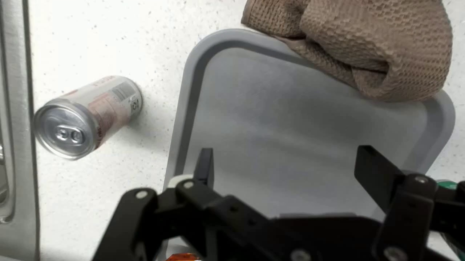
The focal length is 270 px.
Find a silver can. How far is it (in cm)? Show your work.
Location: (105, 104)
Endpoints: (38, 142), (141, 93)
Size in the image = sqrt((141 - 38)^2 + (142 - 93)^2) = 114 px
Physical size ≈ 11.4 cm
Depth = focal length * physical size / size in the image = 270 * 11.4 / 114 = 27.0 cm
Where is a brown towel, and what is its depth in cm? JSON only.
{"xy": [381, 47], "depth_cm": 19.8}
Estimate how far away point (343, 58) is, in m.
0.22
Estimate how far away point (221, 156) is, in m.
0.35
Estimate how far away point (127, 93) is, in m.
0.29
